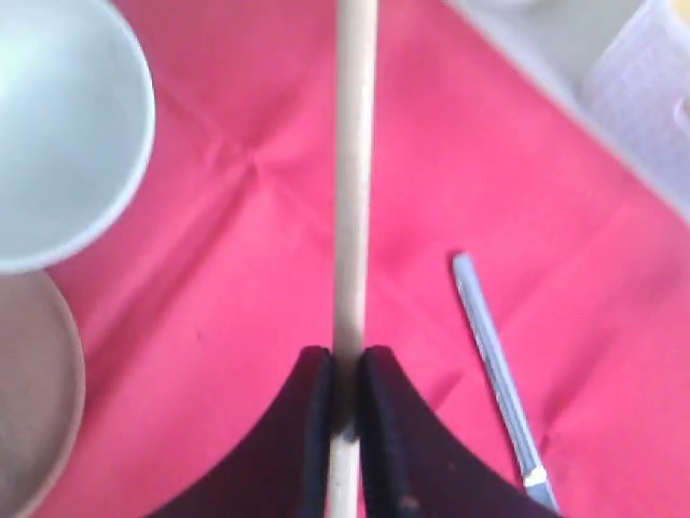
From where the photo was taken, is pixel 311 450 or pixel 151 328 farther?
pixel 151 328

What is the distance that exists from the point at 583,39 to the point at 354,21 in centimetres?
26.3

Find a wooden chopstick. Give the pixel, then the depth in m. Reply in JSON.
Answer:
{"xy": [355, 162], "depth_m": 0.093}

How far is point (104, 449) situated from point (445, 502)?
0.256 m

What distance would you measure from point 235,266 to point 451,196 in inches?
4.77

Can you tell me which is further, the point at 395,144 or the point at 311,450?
the point at 395,144

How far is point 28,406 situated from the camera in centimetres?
26.9

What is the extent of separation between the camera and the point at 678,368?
277mm

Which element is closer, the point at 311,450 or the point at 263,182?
the point at 311,450

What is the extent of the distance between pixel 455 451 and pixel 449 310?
207 millimetres

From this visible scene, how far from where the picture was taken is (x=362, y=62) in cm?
8.7

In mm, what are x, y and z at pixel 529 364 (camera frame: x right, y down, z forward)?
(97, 66, 277)

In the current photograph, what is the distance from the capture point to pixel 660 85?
0.238 m

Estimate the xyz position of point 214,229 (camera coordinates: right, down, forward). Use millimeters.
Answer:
(-69, -4, 283)

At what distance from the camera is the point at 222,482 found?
68mm

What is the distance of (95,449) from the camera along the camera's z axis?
270 millimetres

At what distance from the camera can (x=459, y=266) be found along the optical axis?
28.1 cm

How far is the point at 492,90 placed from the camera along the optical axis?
0.290 m
